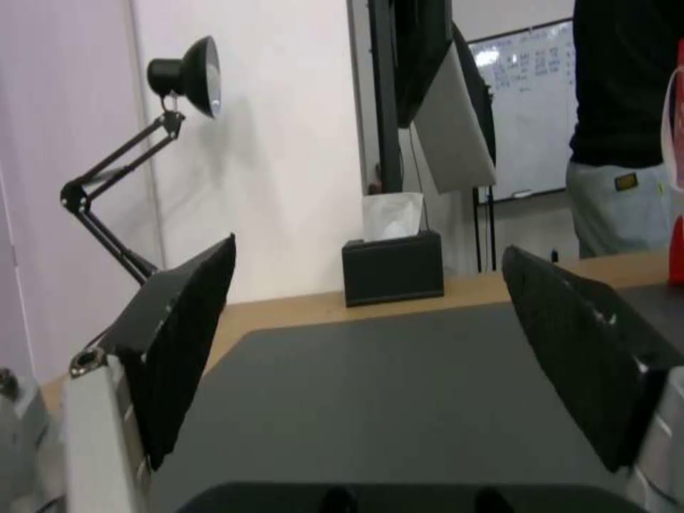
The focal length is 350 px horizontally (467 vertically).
Q1. the depth at the spot at 491,19?
A1. About 105.9 in.

Q2. Please give distance of the spot at 554,252 from the spot at 605,97.
A2. About 78.4 in.

Q3. I want to know how far the spot at 454,120 is from the camera.
A3. About 71.4 in.

